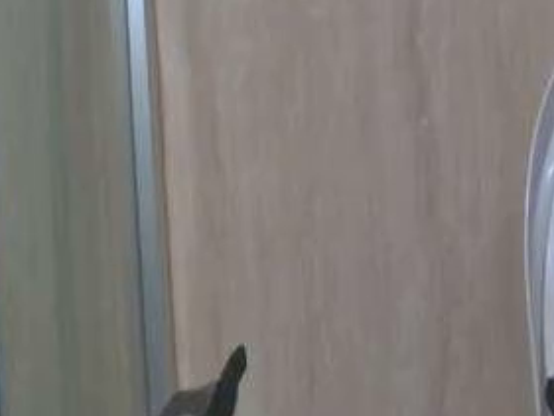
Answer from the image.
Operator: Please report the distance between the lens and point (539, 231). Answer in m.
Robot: 0.564
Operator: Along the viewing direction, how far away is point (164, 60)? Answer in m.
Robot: 0.922
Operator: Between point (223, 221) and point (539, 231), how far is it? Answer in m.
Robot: 0.467
